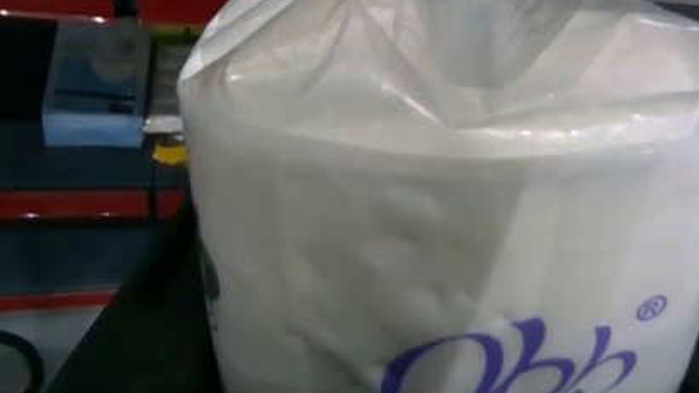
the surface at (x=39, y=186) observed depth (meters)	0.727
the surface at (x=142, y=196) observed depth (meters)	0.762
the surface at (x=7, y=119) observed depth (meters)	0.736
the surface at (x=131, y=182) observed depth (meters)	0.756
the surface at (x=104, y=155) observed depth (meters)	0.754
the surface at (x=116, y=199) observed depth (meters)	0.759
